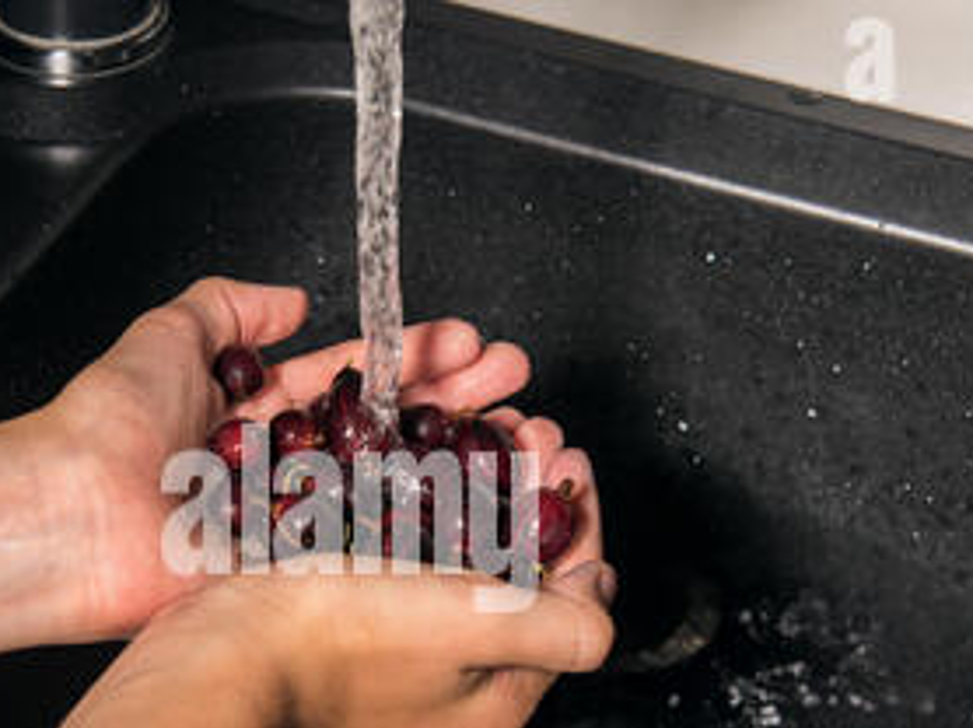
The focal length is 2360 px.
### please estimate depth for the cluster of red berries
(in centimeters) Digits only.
65.3

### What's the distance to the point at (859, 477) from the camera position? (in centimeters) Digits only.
71.8

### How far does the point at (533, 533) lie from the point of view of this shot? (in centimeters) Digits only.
64.2

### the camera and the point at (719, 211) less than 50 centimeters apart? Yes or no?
no

